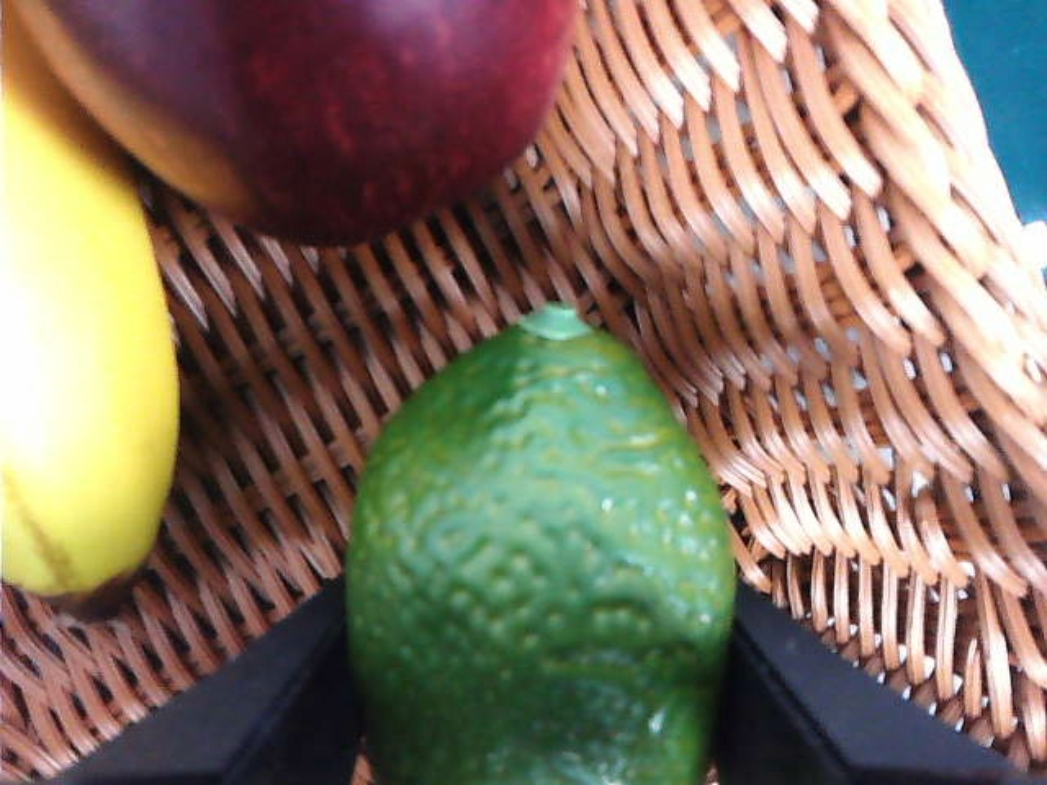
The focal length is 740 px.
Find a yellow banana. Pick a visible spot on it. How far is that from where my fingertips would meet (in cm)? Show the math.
Where the fingertips would meet: pixel (542, 571), depth ≈ 12.3 cm
Yellow banana: pixel (74, 362), depth ≈ 9.6 cm
Forward = object depth - fingertip depth = 9.6 - 12.3 = -2.7 cm
Right of the fingertips ≈ -6.0 cm
Down from the fingertips ≈ -3.4 cm
Straight-line distance = √(forward² + right² + down²) = √((-2.7)² + (-6.0)² + (-3.4)²) = 7.4 cm
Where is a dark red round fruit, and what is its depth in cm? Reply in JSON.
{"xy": [313, 98], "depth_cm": 7.7}
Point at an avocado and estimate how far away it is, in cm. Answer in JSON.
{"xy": [540, 558], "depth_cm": 7.7}
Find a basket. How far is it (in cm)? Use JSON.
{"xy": [851, 327], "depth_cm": 10.4}
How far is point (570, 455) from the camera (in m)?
0.08
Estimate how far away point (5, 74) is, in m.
0.09
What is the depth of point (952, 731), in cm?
7.2
